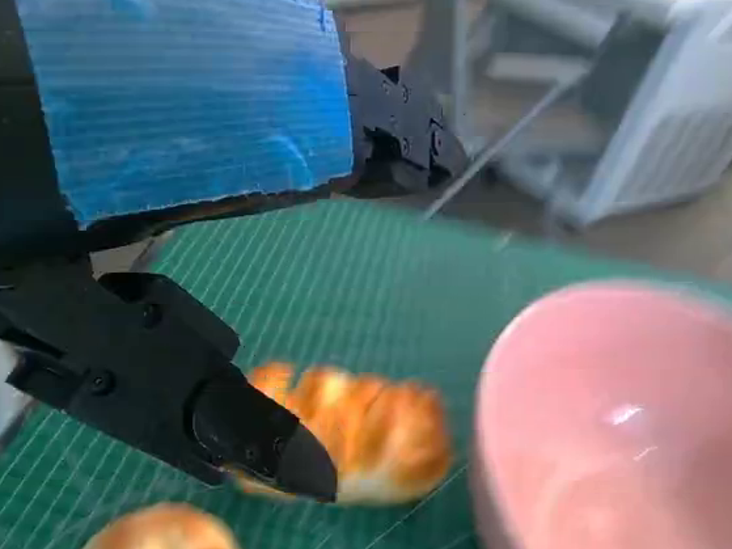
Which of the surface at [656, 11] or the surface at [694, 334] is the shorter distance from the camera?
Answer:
surface at [694, 334]
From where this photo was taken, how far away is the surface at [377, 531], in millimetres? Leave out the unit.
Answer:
260
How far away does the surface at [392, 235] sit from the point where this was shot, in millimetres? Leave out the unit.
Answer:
439
